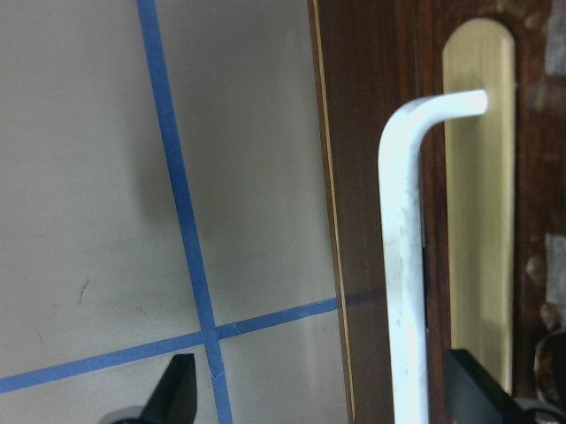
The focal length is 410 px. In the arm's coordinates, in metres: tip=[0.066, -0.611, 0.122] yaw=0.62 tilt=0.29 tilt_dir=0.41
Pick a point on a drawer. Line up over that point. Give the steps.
Drawer: pixel (529, 177)
Spot straight below the gripper: (252, 267)
Error right in the picture ≈ 0.048 m
Error up in the picture ≈ 0.073 m
Picture right, in the arm's axes = (cos(yaw), sin(yaw)) = (cos(0.62), sin(0.62)) = (0.814, 0.581)
Picture up, in the arm's axes = (-sin(yaw), cos(yaw)) = (-0.581, 0.814)
Move = error right × picture right + error up × picture up = 0.048 × (0.814, 0.581) + 0.073 × (-0.581, 0.814) = (-0.003, 0.087) m
Target = tip + move = (0.066, -0.611) + (-0.003, 0.087) = (0.063, -0.524) m
Length of the move = √((-0.003)² + 0.087²) = 0.087 m
Lined up to begin with (within 0.02 m)? 0.087 ≥ 0.02, so no
